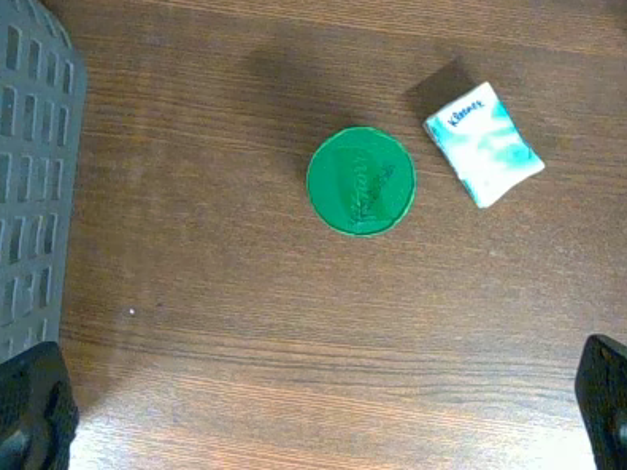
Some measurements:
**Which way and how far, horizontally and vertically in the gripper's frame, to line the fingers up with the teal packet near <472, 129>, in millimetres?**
Right: 102 mm, down: 51 mm.

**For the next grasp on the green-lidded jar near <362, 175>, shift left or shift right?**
Right.

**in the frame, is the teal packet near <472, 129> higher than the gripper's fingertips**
Yes.

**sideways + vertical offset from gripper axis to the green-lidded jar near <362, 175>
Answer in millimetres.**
Right: 22 mm, down: 59 mm.

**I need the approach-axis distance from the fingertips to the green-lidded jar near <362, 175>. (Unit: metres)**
0.211 m.

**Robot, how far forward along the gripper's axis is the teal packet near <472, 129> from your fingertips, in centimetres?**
27.1 cm.

